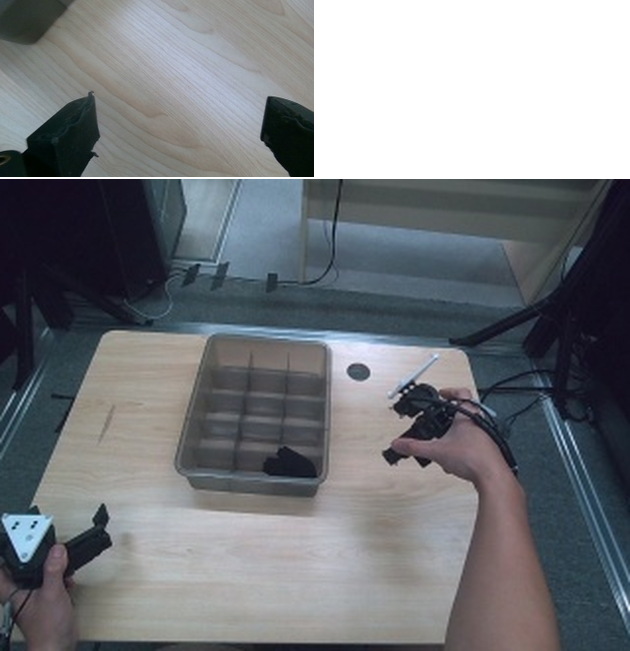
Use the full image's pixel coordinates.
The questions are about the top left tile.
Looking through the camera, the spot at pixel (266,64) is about 21 centimeters away.
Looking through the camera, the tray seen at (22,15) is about 16 centimeters away.
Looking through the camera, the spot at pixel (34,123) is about 20 centimeters away.
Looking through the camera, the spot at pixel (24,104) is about 20 centimeters away.
